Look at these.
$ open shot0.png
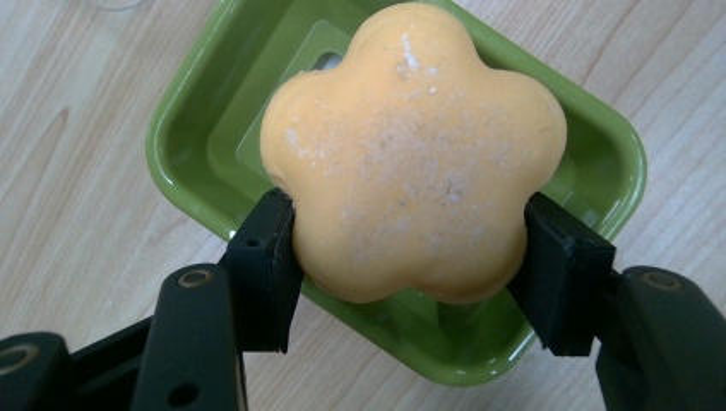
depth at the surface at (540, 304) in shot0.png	7.5 centimetres.
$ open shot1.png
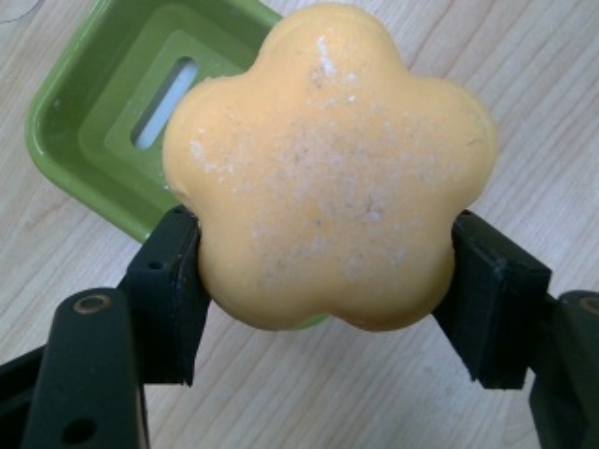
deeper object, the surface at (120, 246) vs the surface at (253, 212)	The surface at (120, 246).
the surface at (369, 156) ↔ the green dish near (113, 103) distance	13.1 centimetres.
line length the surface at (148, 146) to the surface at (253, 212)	11.4 centimetres.
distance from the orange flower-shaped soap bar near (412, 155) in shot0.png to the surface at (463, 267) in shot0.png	2.3 centimetres.
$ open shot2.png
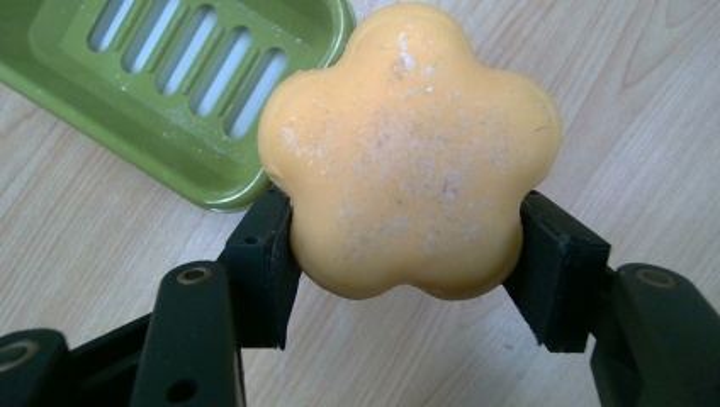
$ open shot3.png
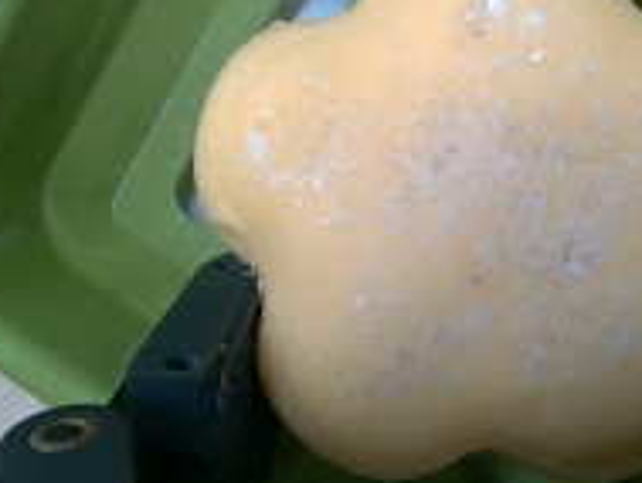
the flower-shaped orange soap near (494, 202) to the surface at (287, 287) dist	2.0 centimetres.
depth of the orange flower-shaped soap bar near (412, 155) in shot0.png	6.3 centimetres.
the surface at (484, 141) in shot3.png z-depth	6.2 centimetres.
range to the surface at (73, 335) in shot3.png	10.3 centimetres.
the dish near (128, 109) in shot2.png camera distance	14.8 centimetres.
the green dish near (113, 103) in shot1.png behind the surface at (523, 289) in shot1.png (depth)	8.8 centimetres.
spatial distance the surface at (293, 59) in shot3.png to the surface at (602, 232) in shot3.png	3.1 centimetres.
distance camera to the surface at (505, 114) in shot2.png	6.3 centimetres.
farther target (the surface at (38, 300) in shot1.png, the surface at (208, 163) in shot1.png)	The surface at (38, 300) in shot1.png.
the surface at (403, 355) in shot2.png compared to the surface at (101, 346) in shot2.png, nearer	The surface at (101, 346) in shot2.png.
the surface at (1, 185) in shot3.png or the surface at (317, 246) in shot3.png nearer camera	The surface at (317, 246) in shot3.png.
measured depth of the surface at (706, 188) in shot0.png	13.3 centimetres.
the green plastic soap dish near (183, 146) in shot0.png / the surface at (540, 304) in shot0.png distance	10.7 centimetres.
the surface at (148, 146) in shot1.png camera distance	16.1 centimetres.
